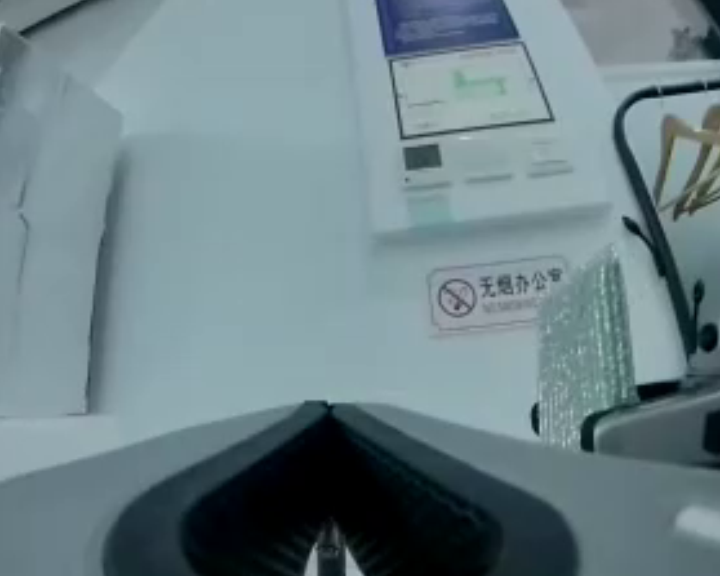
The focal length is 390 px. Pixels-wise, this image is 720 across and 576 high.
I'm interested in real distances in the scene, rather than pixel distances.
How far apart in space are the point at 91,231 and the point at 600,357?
0.85 meters

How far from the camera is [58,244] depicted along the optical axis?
602 mm

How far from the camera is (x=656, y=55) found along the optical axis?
109.7 cm

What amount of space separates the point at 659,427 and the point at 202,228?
0.79m

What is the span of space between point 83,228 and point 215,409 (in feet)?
1.45

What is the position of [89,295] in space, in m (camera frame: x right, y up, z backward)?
(-0.535, -0.033, -0.677)

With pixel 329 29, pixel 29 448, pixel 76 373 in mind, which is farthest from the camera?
pixel 329 29

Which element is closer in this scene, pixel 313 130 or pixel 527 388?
pixel 527 388

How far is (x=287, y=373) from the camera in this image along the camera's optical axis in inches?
26.97

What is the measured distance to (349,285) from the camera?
27.66 inches

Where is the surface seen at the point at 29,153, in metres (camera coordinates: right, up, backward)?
(-0.591, 0.219, -0.528)

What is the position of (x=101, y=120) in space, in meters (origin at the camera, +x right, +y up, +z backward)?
(-0.578, 0.359, -0.706)

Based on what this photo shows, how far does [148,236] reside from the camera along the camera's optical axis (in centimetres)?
78.1

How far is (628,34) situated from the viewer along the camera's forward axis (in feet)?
3.70

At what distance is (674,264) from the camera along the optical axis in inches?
22.31

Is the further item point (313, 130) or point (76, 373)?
point (313, 130)

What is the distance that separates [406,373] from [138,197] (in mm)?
705

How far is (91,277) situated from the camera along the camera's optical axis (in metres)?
0.69

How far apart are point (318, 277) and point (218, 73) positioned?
2.012ft

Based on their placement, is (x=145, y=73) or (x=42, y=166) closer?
(x=42, y=166)

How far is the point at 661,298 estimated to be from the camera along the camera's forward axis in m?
0.58

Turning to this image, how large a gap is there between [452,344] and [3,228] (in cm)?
77.4

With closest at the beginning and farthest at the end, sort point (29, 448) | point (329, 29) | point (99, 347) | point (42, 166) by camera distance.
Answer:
point (29, 448) → point (42, 166) → point (99, 347) → point (329, 29)
